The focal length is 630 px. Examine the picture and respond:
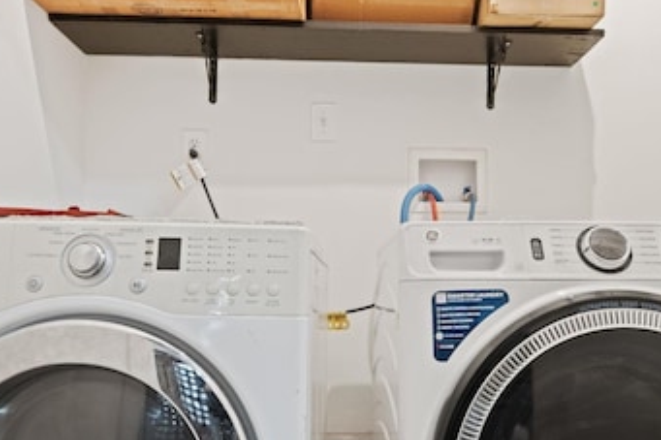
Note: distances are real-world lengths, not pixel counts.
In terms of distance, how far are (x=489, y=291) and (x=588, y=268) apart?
172mm

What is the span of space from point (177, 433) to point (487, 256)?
0.58 metres

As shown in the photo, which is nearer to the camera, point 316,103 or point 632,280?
point 632,280

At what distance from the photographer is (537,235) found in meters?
1.05

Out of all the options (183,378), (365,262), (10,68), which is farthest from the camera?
(365,262)

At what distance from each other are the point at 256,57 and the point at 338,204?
48 cm

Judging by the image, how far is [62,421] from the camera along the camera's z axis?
3.21ft

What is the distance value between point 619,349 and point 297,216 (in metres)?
1.07

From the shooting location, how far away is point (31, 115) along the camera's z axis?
1.57 meters

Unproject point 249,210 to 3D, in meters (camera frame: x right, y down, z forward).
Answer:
(-0.23, -0.02, 1.86)

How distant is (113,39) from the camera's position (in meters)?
1.78

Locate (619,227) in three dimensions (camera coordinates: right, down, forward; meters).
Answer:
(0.50, 0.01, 1.05)

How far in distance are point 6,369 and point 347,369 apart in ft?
3.32

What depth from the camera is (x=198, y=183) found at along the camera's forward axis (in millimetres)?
1860

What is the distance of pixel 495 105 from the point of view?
189cm

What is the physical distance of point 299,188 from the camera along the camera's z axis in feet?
6.11

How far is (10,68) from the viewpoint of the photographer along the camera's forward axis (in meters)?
1.49

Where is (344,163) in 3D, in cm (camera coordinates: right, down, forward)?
(4, -16, 187)

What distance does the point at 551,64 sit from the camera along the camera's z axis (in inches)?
74.5

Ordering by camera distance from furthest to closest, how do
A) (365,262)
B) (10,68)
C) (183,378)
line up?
(365,262), (10,68), (183,378)

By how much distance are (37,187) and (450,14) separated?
1.12 m

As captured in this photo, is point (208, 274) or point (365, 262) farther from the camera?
point (365, 262)

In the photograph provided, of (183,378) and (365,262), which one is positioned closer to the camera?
(183,378)
